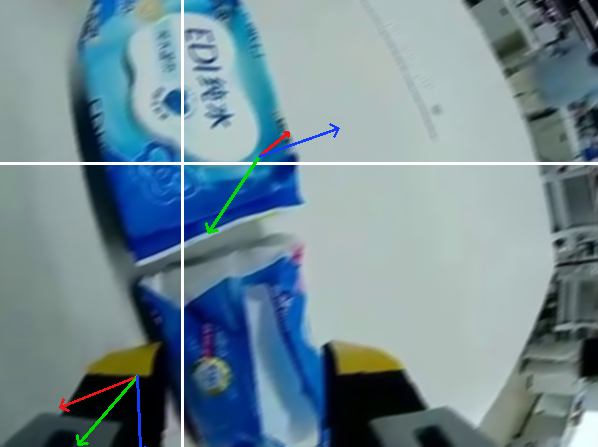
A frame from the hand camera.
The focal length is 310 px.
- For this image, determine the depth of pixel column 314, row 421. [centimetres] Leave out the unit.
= 14.7
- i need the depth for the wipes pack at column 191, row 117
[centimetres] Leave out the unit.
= 14.9
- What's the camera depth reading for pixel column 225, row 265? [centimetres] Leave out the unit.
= 14.9
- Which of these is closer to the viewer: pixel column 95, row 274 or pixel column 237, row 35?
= pixel column 95, row 274
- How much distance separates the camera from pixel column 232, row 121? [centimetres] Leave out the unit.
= 16.3
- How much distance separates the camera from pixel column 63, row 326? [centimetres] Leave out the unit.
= 13.5
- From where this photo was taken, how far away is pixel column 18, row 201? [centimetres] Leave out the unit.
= 12.7
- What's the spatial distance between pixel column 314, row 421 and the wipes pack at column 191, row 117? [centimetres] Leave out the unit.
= 18.1
